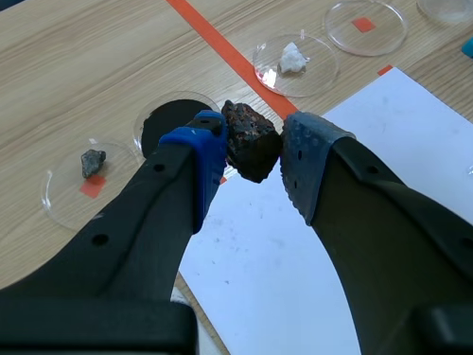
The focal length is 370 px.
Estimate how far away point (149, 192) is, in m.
0.09
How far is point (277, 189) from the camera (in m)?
0.33
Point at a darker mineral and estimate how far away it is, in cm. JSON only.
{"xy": [254, 139], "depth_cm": 14.7}
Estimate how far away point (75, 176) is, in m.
0.35
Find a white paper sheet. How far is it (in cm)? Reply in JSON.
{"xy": [258, 270], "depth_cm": 29.1}
